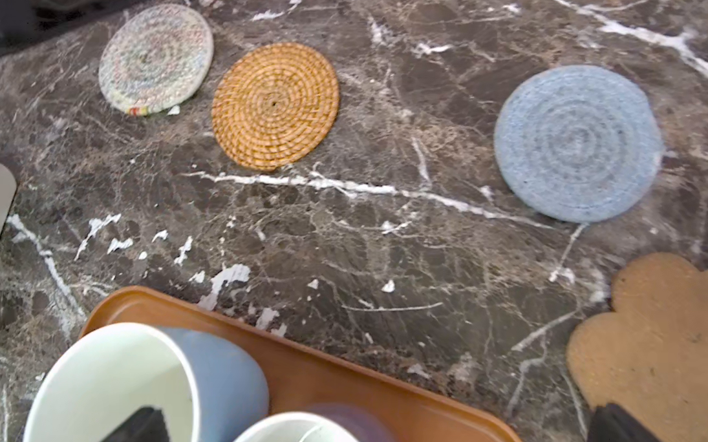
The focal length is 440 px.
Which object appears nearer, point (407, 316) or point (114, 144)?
point (407, 316)

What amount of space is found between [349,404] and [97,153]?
286 millimetres

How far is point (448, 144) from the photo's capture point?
30.9 centimetres

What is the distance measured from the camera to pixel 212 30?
1.263 ft

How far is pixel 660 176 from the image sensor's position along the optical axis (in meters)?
0.271

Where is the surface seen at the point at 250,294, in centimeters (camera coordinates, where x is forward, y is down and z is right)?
(31.4, 4.7, -7.1)

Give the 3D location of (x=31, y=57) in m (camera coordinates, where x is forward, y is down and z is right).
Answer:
(0.424, -0.150, -0.311)

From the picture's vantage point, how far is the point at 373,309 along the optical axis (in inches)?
11.52

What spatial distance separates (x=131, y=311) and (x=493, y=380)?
0.826ft

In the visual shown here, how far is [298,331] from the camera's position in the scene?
11.83 inches

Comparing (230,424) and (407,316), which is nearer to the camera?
(230,424)

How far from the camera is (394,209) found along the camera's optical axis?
0.306m

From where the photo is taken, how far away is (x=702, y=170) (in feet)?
0.873

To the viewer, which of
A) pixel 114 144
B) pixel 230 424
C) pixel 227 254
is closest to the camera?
pixel 230 424

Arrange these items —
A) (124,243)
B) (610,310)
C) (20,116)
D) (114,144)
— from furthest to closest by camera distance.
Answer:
1. (20,116)
2. (114,144)
3. (124,243)
4. (610,310)

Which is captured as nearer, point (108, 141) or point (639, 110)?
point (639, 110)

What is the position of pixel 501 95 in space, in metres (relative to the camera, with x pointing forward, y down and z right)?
(0.309, -0.087, 0.109)

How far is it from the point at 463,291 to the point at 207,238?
0.189 metres

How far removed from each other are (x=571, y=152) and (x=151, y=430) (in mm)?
276

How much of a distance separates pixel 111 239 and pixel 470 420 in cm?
28.8

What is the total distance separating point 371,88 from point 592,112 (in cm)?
15.9

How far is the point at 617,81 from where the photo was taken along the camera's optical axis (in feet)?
0.939

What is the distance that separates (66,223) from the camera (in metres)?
0.365
